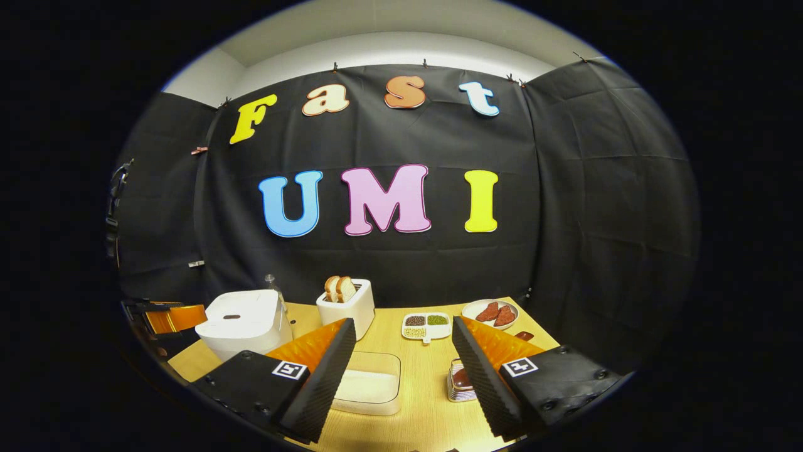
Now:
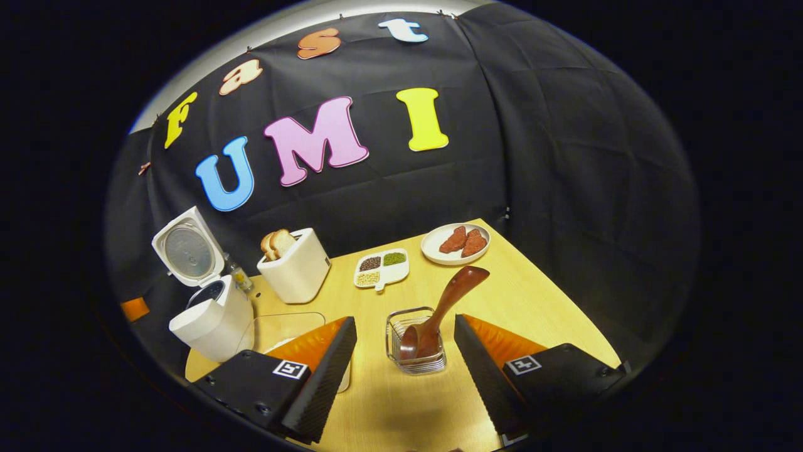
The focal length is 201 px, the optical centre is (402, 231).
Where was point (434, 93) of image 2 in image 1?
[495, 177]
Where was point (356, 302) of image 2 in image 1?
[403, 349]
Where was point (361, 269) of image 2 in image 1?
[407, 323]
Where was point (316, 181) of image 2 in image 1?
[377, 238]
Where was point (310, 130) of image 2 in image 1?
[385, 190]
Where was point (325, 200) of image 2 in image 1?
[380, 257]
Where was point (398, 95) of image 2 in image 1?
[465, 175]
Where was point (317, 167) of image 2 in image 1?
[383, 226]
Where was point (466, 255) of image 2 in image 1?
[498, 325]
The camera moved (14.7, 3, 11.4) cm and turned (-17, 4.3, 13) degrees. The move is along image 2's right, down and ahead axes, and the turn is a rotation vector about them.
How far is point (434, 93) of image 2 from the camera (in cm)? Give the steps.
Same point in image 1: (495, 177)
Lens distortion: too large to triangulate
Depth by eye ≈ 62.9 cm
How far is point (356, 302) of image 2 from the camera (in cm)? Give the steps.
Same point in image 1: (403, 349)
Lens distortion: too large to triangulate
Depth by eye ≈ 46.1 cm
